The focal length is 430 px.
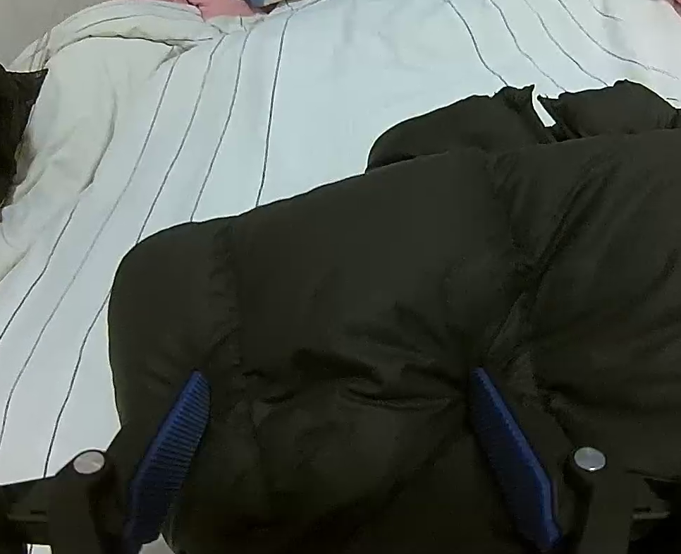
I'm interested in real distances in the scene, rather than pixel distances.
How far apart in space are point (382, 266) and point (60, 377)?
0.760 feet

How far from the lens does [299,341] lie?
12.6 centimetres

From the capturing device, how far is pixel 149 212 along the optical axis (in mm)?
365

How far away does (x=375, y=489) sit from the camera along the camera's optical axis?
104mm

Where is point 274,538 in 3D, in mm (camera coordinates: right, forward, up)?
(-18, 105, -73)

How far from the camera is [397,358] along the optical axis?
0.402 ft

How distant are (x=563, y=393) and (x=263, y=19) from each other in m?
0.729

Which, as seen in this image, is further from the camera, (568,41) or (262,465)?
(568,41)

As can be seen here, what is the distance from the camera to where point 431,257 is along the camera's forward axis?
13.9 centimetres

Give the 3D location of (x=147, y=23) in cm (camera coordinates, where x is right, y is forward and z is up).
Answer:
(-30.7, 55.8, 40.1)

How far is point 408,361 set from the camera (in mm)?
122

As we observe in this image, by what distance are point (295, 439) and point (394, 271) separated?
59 millimetres

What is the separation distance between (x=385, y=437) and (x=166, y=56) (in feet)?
2.108

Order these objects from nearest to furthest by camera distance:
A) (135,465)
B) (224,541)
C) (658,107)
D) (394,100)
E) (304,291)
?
1. (135,465)
2. (224,541)
3. (304,291)
4. (658,107)
5. (394,100)

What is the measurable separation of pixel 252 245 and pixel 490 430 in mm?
101

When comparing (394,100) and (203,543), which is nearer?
(203,543)

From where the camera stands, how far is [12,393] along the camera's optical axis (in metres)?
0.229

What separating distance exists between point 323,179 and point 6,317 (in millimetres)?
299

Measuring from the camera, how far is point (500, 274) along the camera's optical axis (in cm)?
14.1

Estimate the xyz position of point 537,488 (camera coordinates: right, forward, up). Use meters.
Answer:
(0.038, 0.070, -0.041)

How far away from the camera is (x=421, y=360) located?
0.123 metres

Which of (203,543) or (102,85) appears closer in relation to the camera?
(203,543)

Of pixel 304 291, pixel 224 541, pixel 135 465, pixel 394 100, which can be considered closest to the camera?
pixel 135 465
